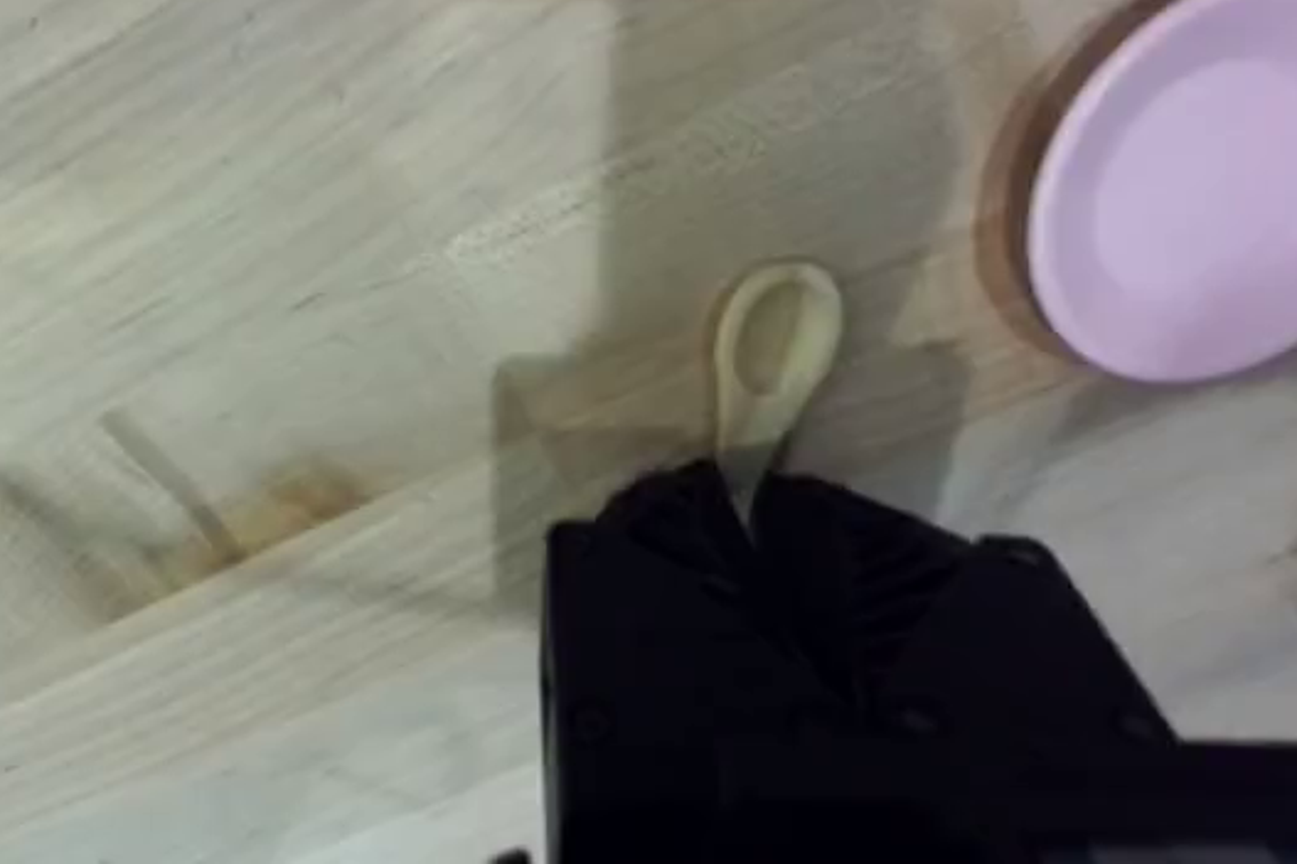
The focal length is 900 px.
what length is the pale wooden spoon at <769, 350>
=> Roughly 4.6 centimetres.
